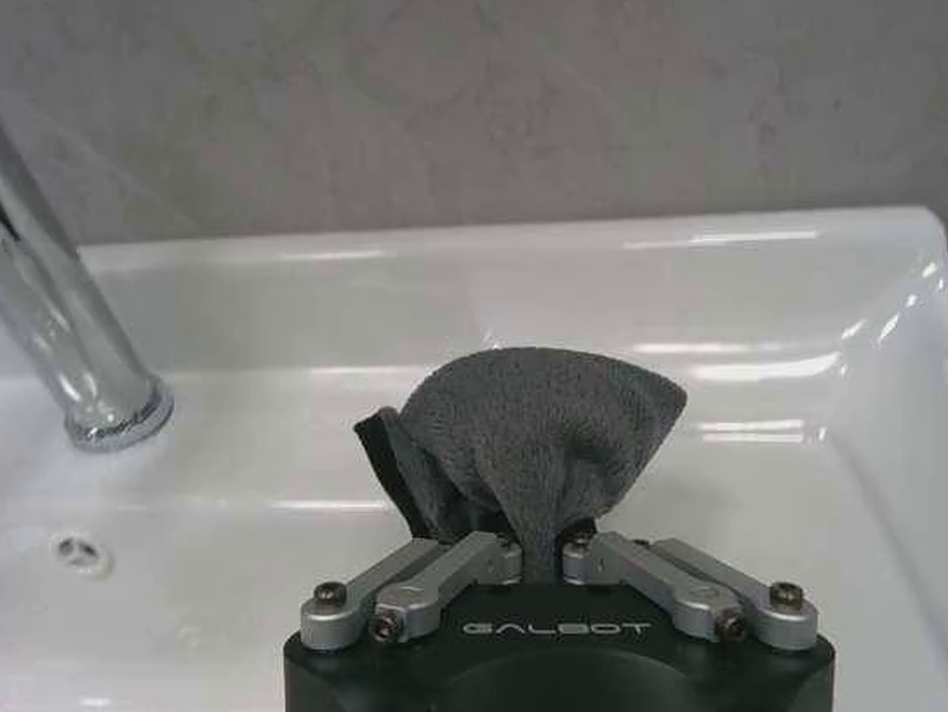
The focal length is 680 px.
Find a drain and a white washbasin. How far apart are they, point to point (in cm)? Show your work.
Drain: pixel (77, 550), depth ≈ 31.5 cm
White washbasin: pixel (853, 455), depth ≈ 28.7 cm
Difference in the image plane ≈ 35.3 cm
Depth difference = 31.5 − 28.7 = 2.8 cm
Total distance = √(difference in the image plane² + depth difference²) = √(35.3² + 2.8²) = 35.4 cm
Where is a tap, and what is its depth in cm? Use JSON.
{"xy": [11, 246], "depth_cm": 26.9}
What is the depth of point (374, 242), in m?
0.339
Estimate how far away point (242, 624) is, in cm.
32.3
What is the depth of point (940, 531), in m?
0.239
